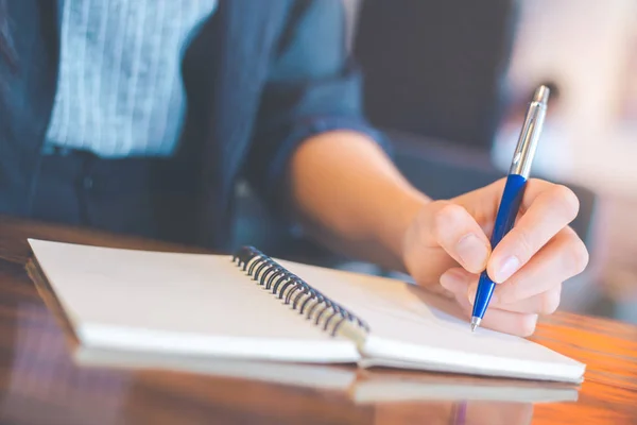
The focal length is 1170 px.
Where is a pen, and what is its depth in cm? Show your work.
Pixel: (512, 192)
Opposite edges: (471, 330), (544, 86)
Apparent size = √((544 - 471)² + (330 - 86)²) = 255 px
Actual size ≈ 12.4 cm
Depth = focal length × actual size / apparent size = 1170 × 12.4 / 255 = 56.9 cm
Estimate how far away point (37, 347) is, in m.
0.442
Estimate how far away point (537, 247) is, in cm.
54.7
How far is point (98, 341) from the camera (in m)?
0.443
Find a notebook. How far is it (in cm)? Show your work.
Pixel: (275, 316)
Opposite edges: (33, 273), (581, 367)
Apparent size = √((581 - 33)² + (367 - 273)²) = 556 px
Actual size ≈ 23.8 cm
Depth = focal length × actual size / apparent size = 1170 × 23.8 / 556 = 50.1 cm
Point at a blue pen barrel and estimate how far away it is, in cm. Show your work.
Pixel: (499, 234)
Opposite edges: (477, 317), (518, 174)
Apparent size = √((518 - 477)² + (317 - 174)²) = 149 px
Actual size ≈ 7.2 cm
Depth = focal length × actual size / apparent size = 1170 × 7.2 / 149 = 56.5 cm
